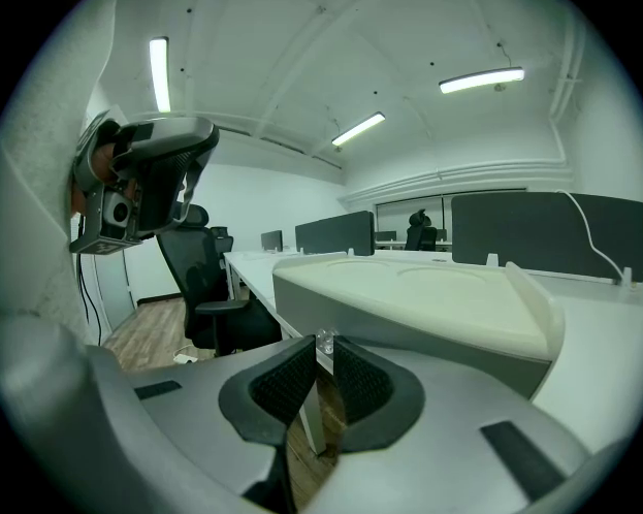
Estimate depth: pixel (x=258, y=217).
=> Approximately 309.9 cm.
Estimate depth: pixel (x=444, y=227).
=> Approximately 293.8 cm.
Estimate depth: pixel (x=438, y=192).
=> Approximately 287.2 cm.
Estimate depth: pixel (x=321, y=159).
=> Approximately 406.9 cm.
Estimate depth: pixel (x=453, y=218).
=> Approximately 43.9 cm.
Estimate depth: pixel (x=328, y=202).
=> Approximately 422.2 cm.
